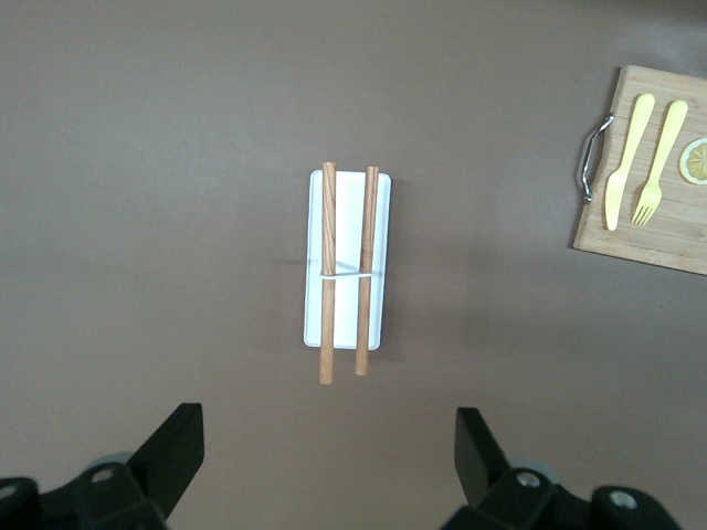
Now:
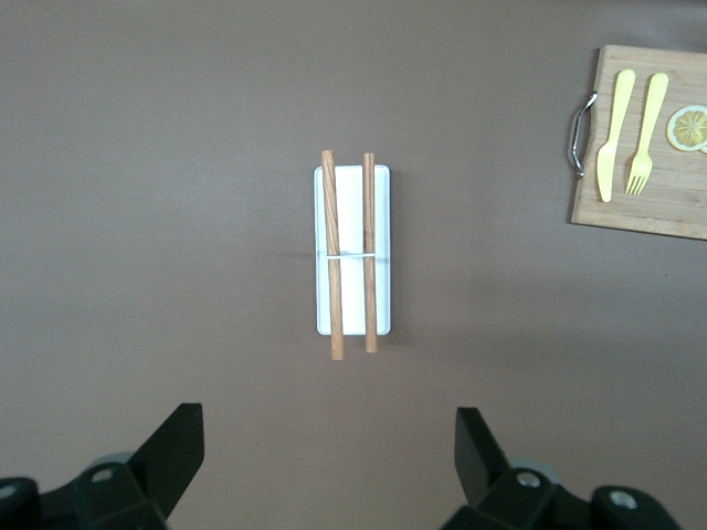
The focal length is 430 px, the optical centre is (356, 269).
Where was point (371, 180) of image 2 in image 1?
[374, 196]
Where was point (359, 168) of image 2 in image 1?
[360, 177]
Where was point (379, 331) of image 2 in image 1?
[368, 346]
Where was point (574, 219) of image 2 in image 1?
[577, 244]
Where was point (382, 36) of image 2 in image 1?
[394, 33]
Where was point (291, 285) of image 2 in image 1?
[278, 293]
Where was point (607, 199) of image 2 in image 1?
[612, 227]
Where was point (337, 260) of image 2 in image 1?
[332, 280]
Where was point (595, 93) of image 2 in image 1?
[612, 115]
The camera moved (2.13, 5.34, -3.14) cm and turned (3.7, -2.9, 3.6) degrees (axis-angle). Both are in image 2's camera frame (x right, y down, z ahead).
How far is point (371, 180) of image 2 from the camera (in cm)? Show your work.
In image 1: (374, 196)
Lens distortion: small
Corrected for the turn = (374, 196) rotated by (-3.7, 2.9, -3.6) degrees = (392, 222)
Disparity in y = 222 - 180 = 42 px
Pixels from centre = 222 - 269 = -47 px
Depth = (focal length × move down - pixels from centre × move ahead) / disparity = (430 × 5.34 - (-47) × (-3.14)) / 42 = (2296.2 - 147.58) / 42 = 2148.62 / 42 = 51.2 cm
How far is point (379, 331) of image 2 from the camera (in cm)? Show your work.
In image 1: (368, 346)
Lens distortion: small
Corrected for the turn = (368, 346) rotated by (-3.7, 2.9, -3.6) degrees = (396, 374)
Disparity in y = 374 - 331 = 43 px
Pixels from centre = 374 - 269 = 105 px
Depth = (focal length × move down - pixels from centre × move ahead) / disparity = (430 × 5.34 - 105 × (-3.14)) / 43 = (2296.2 - (-329.7)) / 43 = 2625.9 / 43 = 61.1 cm
